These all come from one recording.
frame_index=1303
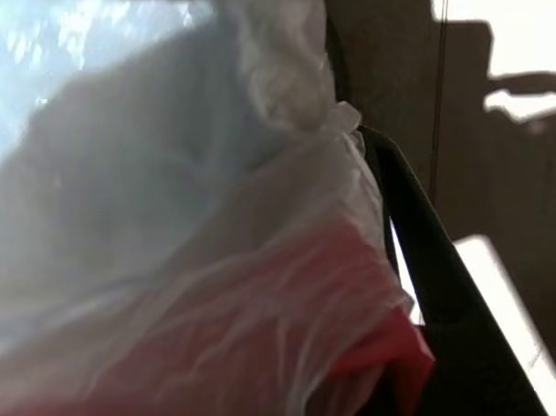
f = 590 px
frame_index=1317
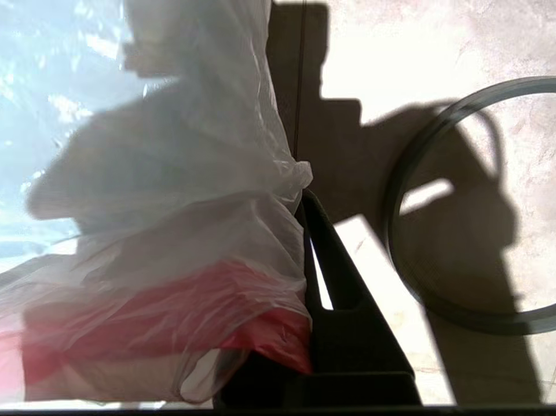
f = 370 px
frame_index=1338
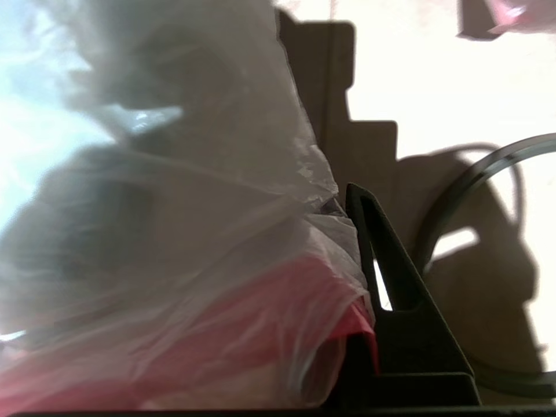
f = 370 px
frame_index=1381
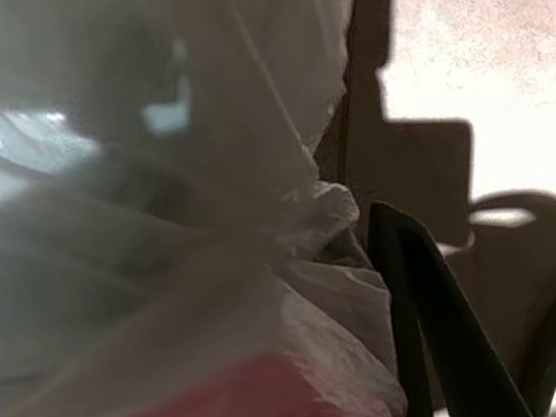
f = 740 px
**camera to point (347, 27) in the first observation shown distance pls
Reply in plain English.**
The picture puts point (347, 27) in the first observation shown at a depth of 34.3 cm.

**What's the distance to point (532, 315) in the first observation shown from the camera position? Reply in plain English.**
The picture puts point (532, 315) in the first observation shown at a depth of 37.0 cm.

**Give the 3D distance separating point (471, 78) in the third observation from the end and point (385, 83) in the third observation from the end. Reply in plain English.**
The vector from point (471, 78) in the third observation from the end to point (385, 83) in the third observation from the end has a length of 7.4 cm.

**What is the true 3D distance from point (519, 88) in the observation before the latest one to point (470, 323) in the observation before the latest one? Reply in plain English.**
Point (519, 88) in the observation before the latest one and point (470, 323) in the observation before the latest one are 22.0 cm apart.

